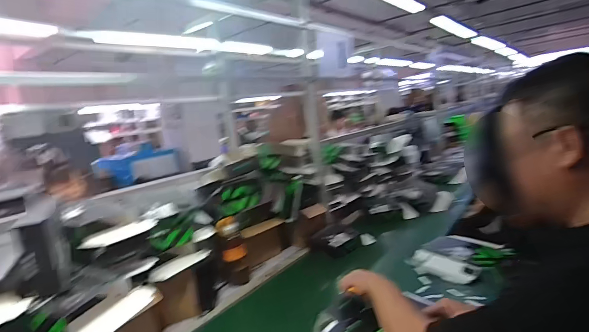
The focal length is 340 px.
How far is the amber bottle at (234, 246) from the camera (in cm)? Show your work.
Edges: (226, 216), (238, 285)
Actual span ≈ 25.7 cm
Span in the image = √((238 - 226)² + (285 - 216)²) = 70 px
Distance = focal length · actual span / span in the image = 340 · 25.7 / 70 = 124.8 cm
